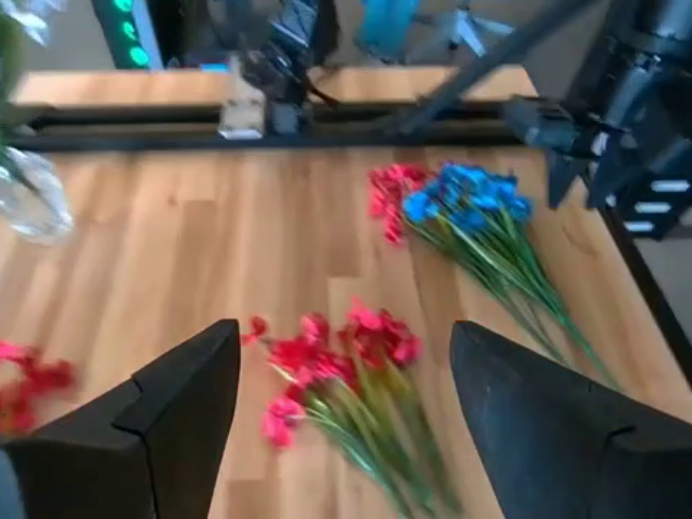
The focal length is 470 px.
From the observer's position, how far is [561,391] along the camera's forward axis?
0.073 metres

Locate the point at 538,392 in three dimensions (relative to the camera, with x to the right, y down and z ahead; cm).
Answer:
(3.0, 2.1, 7.5)

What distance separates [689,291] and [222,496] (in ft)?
5.733

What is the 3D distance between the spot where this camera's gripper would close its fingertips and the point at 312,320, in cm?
32.1

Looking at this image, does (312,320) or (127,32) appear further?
(127,32)

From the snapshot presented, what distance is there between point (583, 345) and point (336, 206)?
0.952 ft

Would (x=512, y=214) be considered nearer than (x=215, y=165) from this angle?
Yes

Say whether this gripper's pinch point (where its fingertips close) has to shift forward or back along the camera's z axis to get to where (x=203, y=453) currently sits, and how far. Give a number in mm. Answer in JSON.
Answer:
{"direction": "back", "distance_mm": 33}

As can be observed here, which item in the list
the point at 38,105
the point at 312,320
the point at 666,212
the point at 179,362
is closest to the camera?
the point at 179,362

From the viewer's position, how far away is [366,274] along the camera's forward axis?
49.4 centimetres

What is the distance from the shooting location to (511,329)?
463 millimetres

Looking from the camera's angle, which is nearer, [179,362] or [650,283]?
[179,362]

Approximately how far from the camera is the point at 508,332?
0.461 m

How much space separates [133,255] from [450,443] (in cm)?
36.8

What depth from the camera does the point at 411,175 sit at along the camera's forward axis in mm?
543

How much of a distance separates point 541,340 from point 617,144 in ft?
0.604

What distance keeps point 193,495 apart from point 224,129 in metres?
0.576

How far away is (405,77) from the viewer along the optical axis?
709 millimetres

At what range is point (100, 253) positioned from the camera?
49.1 centimetres

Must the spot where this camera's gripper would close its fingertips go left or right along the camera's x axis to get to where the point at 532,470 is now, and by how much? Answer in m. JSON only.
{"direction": "right", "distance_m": 0.029}

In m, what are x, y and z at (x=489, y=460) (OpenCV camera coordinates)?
(0.027, 0.038, 0.090)

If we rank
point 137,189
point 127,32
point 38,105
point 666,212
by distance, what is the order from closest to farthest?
point 137,189
point 38,105
point 666,212
point 127,32

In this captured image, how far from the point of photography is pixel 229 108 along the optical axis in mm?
617

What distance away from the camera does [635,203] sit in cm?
71.8

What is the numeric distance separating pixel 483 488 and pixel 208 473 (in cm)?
35.3

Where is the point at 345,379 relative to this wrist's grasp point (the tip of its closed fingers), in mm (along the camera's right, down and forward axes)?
(-3, 85, 296)

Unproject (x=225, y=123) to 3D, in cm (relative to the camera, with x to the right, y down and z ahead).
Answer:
(-15.8, -17.7, 59.9)
